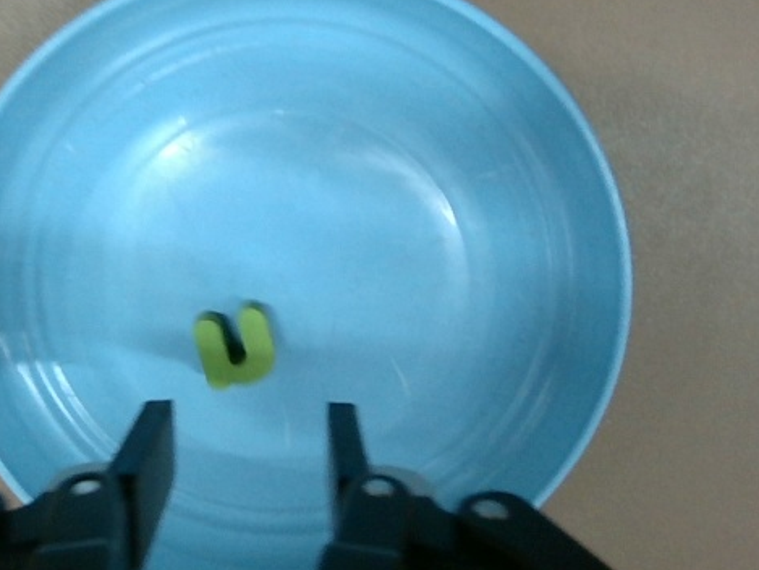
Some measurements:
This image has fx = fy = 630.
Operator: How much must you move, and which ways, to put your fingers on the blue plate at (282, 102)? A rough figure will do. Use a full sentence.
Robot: Along the gripper's own axes, the blue plate at (282, 102) is offset from the fingertips by 1 centimetre right, 10 centimetres up and 3 centimetres forward.
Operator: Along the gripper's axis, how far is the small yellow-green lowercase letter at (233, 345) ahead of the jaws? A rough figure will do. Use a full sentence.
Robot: Only counting the approach direction, the small yellow-green lowercase letter at (233, 345) is forward of the fingertip plane by 4 centimetres.
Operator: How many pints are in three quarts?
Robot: There are six pints in three quarts.
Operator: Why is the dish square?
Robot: The dish isn't square; it's round.
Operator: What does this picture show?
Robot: It shows a gripper's view looking down at a shiny blue dish on a brownish surface, with one small green letter-shaped piece inside it.
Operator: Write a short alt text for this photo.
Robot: A small yellow-green letter U lies in a round blue dish, with black gripper fingers at the bottom edge.
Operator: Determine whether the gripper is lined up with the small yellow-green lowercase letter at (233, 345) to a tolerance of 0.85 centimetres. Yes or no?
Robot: no
